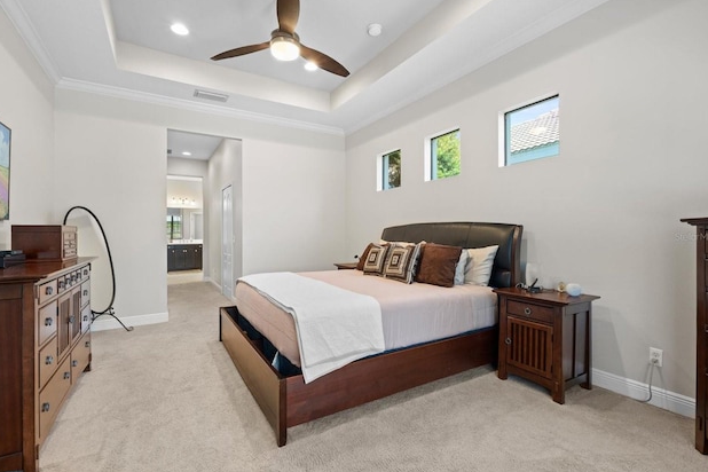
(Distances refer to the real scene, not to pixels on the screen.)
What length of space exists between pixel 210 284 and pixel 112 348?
435 cm

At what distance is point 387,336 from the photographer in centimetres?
221

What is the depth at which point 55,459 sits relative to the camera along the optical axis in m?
1.67

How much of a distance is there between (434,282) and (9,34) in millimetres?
4127

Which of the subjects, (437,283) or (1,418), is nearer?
(1,418)

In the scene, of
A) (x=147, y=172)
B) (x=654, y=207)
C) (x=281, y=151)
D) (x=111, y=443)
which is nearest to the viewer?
(x=111, y=443)

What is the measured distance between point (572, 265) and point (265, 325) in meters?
2.52

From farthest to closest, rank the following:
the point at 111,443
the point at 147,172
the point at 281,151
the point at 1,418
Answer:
1. the point at 281,151
2. the point at 147,172
3. the point at 111,443
4. the point at 1,418

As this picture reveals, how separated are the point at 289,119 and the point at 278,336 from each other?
424 cm

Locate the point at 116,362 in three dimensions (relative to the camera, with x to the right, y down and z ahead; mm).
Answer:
(-2208, 1174, 2979)

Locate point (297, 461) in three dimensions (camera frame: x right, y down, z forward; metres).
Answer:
(-0.29, 1.16, 1.67)

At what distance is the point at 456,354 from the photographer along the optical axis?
256 centimetres

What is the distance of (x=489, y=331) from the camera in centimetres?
276

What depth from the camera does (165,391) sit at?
7.95 ft

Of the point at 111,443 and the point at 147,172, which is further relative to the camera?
the point at 147,172

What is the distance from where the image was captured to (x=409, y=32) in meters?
3.47

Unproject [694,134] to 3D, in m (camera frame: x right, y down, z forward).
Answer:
(2.17, -0.65, 2.08)

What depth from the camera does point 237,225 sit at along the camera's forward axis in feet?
17.8

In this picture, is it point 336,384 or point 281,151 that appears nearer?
point 336,384

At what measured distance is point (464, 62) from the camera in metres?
3.54

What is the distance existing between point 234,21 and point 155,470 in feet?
12.6

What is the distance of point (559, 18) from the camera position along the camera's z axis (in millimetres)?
2745

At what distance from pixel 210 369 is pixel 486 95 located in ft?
12.5
